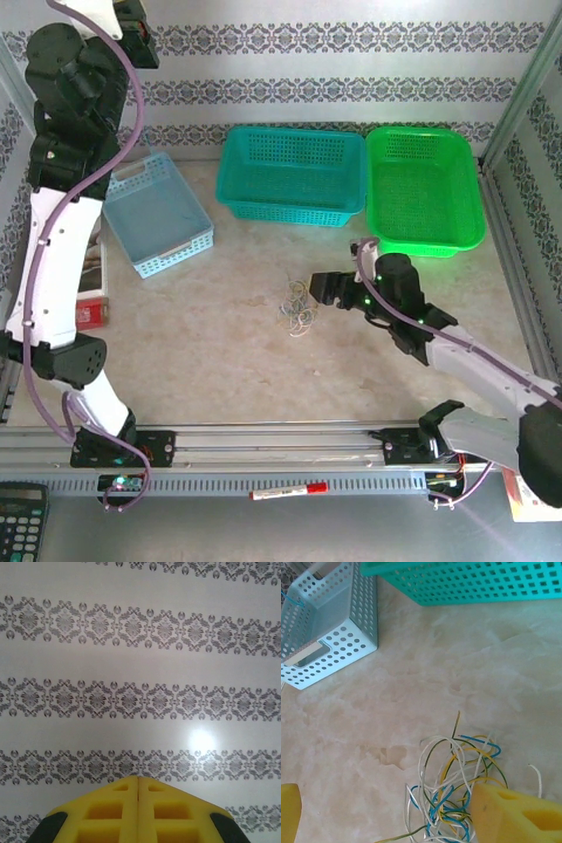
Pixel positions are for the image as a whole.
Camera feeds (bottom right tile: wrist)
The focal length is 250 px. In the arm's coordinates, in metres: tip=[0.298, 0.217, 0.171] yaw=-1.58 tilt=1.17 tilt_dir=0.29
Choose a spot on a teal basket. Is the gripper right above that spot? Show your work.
Teal basket: at (486, 572)
Going straight down, the gripper lands at: (500, 839)
Offset right in the picture ≈ 0.068 m (measured in the arm's xy plane; from this camera angle, the point appears left of the landing spot)
Offset up in the picture ≈ 0.234 m
Picture right, in the arm's axes = (cos(yaw), sin(yaw)) = (cos(-1.58), sin(-1.58)) = (-0.009, -1.000)
Picture up, in the arm's axes = (-sin(yaw), cos(yaw)) = (1.000, -0.009)
Move = offset right · picture right + offset up · picture up = 0.068 · (-0.009, -1.000) + 0.234 · (1.000, -0.009) = (0.233, -0.070) m
New position = tip + move = (0.298, 0.217) + (0.233, -0.070) = (0.531, 0.147) m
Length of the move = √(0.233² + (-0.070)²) = 0.243 m
Lined up (within 0.02 m)? 0.243 ≥ 0.02, so no
